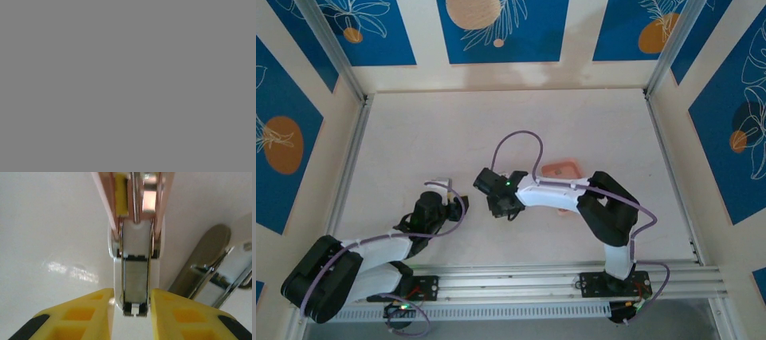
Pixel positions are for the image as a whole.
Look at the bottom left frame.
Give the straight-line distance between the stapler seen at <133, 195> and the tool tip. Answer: The fingertips are 5.4 centimetres from the stapler seen at <133, 195>.
